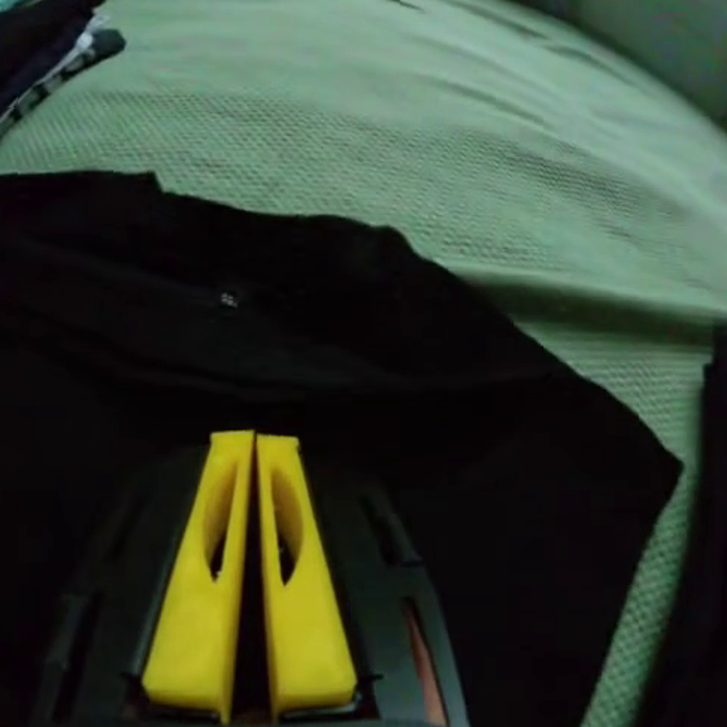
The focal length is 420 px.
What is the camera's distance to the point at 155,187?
24.4 cm

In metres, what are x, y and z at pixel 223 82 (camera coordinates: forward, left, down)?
(0.333, 0.111, -0.265)

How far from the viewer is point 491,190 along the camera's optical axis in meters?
0.325

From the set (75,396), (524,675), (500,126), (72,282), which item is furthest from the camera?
(500,126)

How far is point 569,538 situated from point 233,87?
1.375ft

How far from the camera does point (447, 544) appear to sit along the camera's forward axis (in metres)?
0.177

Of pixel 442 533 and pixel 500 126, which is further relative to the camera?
pixel 500 126

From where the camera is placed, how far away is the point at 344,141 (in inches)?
12.37

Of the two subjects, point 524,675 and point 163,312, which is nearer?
point 524,675

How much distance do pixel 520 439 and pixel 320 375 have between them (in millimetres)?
108

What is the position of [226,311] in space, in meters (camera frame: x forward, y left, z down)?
(0.214, 0.071, -0.030)

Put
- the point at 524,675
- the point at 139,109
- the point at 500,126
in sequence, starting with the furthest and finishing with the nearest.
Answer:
the point at 500,126 → the point at 139,109 → the point at 524,675

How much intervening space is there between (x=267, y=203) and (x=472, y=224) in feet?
0.465

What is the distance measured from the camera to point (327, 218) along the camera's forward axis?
0.236 m

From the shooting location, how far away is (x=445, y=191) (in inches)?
12.29

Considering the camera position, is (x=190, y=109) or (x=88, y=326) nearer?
(x=88, y=326)

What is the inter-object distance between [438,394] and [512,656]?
0.422 ft

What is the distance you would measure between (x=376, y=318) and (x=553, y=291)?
0.399 feet

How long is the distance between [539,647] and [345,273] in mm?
212

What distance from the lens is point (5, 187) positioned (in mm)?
223

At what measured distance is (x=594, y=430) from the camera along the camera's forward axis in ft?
0.720

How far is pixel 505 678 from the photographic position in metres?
0.150

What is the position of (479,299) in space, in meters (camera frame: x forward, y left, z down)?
(0.242, -0.067, -0.038)
